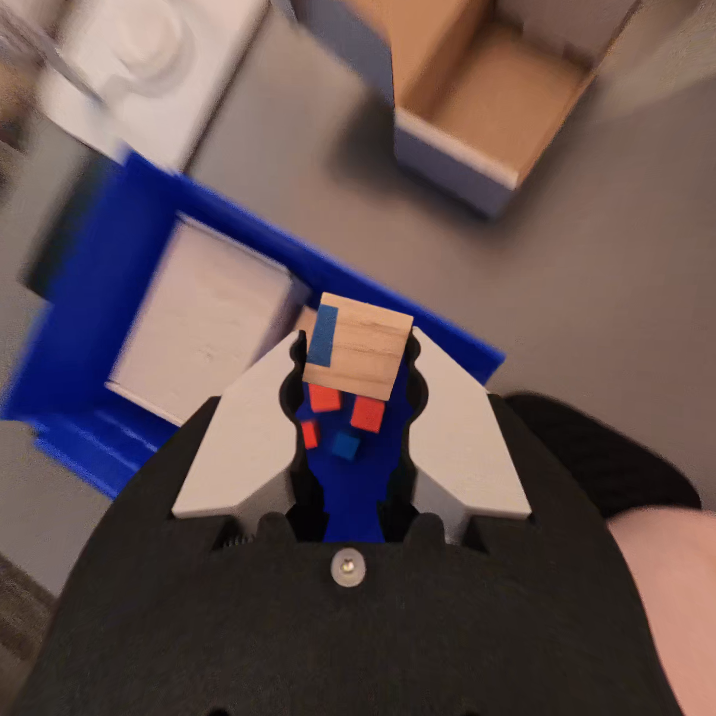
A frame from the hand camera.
Q: what depth is the point at column 427, row 330 at
A: 20.1 cm
Q: Which of the point at column 60, row 433 and the point at column 288, row 167 is at the greater distance from the camera?
A: the point at column 288, row 167
Q: How far is the point at column 147, row 251 from me, looking through this camera?
A: 24.8 cm
Q: Depth to the point at column 471, row 201, please.
A: 26.2 cm
